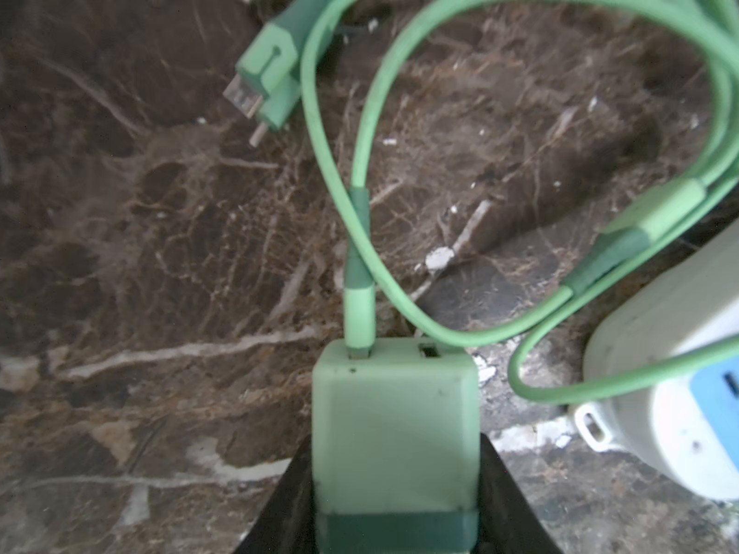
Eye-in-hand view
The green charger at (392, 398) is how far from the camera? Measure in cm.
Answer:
7.0
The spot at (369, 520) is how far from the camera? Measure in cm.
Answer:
7.1
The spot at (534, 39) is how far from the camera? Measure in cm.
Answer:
9.4
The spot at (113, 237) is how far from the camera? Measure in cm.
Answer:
10.2
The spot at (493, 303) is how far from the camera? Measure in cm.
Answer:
10.2
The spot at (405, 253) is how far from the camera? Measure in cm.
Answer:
10.1
